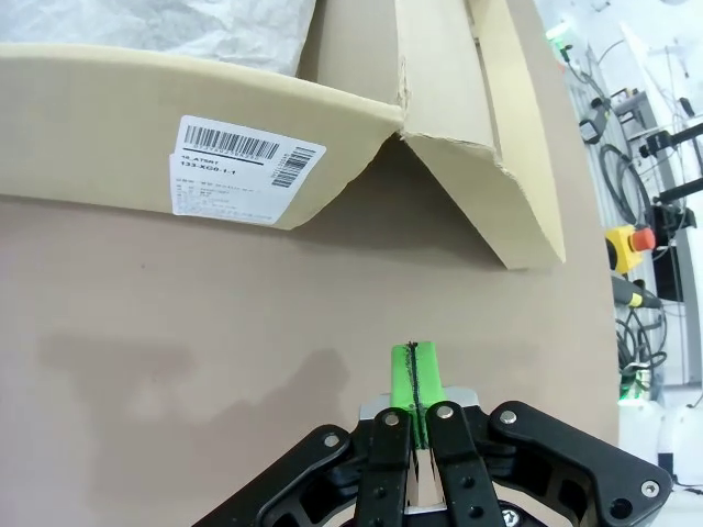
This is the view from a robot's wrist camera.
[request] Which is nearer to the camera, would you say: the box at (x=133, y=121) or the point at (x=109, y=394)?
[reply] The box at (x=133, y=121)
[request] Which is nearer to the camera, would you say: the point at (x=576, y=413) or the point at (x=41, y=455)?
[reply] The point at (x=41, y=455)
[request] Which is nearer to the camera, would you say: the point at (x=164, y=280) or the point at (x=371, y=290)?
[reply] The point at (x=164, y=280)
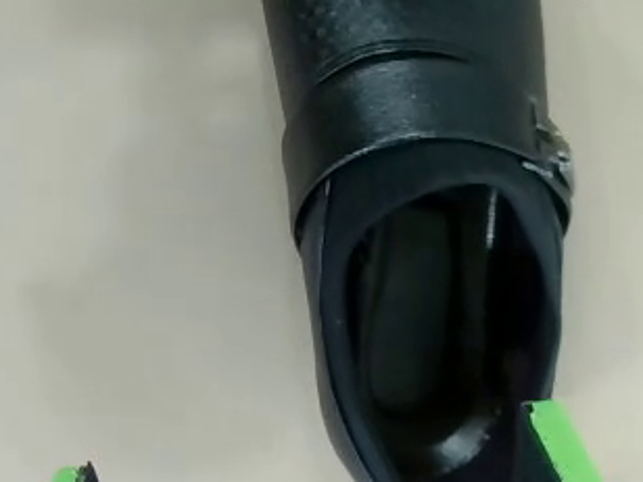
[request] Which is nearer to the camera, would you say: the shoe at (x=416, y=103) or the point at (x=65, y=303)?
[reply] The shoe at (x=416, y=103)
